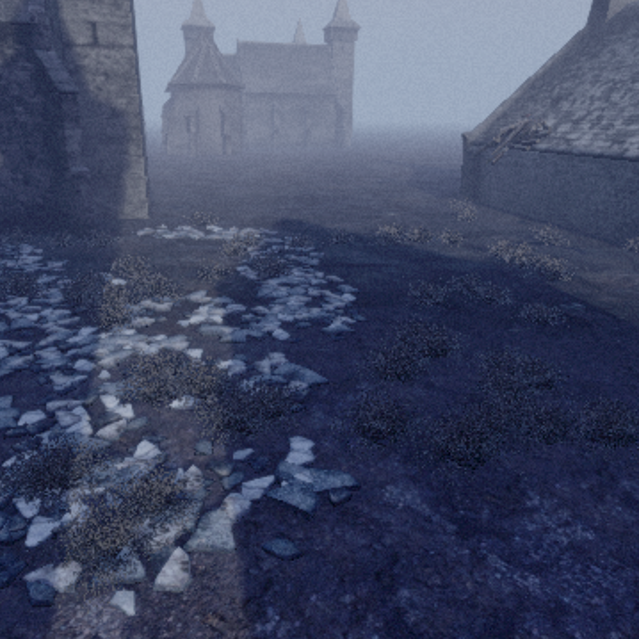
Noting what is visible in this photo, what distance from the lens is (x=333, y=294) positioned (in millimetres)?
13545

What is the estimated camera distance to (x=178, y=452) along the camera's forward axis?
7.28 metres

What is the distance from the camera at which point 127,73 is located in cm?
2175

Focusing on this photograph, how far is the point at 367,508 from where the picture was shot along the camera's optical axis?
632 cm

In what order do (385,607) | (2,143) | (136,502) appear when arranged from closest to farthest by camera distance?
(385,607) → (136,502) → (2,143)

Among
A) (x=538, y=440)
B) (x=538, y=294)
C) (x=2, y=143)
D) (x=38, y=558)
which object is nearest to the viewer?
(x=38, y=558)

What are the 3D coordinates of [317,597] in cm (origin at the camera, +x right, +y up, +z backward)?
(-2, -250, -515)

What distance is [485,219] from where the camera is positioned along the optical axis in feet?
79.0

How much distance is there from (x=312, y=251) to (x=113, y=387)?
10.3 m

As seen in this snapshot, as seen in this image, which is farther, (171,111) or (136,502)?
(171,111)

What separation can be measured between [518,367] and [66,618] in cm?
694

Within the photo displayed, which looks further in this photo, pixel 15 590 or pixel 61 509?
pixel 61 509

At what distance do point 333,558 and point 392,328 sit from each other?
6578mm

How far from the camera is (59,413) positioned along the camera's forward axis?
8004 mm

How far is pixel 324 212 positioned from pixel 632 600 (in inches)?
855

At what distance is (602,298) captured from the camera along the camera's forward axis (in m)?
13.8

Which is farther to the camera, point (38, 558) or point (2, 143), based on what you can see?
point (2, 143)

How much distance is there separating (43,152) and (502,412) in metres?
18.6

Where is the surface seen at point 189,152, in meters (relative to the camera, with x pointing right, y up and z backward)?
(-14.31, 18.35, -61.93)

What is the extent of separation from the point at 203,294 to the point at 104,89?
1298 cm

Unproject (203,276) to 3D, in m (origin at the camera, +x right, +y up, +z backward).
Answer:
(-3.02, 1.11, -14.69)

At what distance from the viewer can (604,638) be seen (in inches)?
189

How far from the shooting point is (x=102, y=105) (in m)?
21.9
